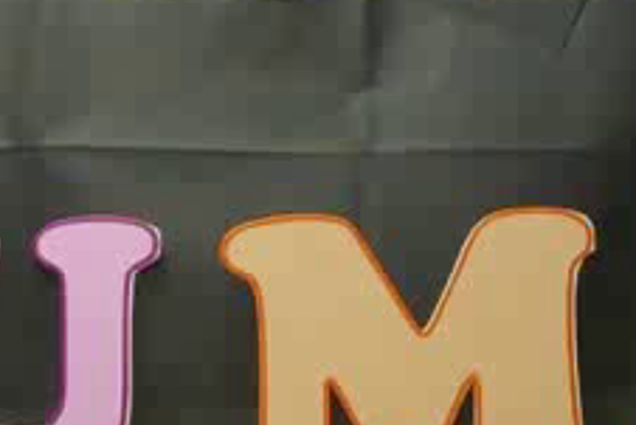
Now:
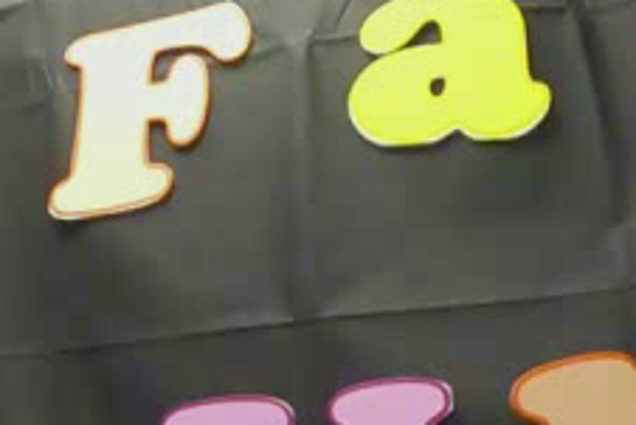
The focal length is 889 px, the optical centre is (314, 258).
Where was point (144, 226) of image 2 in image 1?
out of view
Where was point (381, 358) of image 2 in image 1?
[95, 195]
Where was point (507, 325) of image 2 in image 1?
[230, 175]
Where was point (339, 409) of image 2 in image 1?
[45, 243]
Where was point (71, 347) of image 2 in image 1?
out of view
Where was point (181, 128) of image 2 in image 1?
out of view
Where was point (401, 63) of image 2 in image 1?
out of view
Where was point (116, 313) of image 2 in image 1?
out of view
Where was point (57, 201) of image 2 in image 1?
out of view
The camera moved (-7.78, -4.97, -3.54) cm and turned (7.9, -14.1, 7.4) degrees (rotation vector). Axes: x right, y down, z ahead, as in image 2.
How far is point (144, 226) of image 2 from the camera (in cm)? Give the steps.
Same point in image 1: out of view, so can't triangulate
Depth ≈ 110.5 cm
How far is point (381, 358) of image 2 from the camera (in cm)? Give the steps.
Same point in image 1: (95, 195)
Lens distortion: too large to triangulate
Depth ≈ 95.5 cm
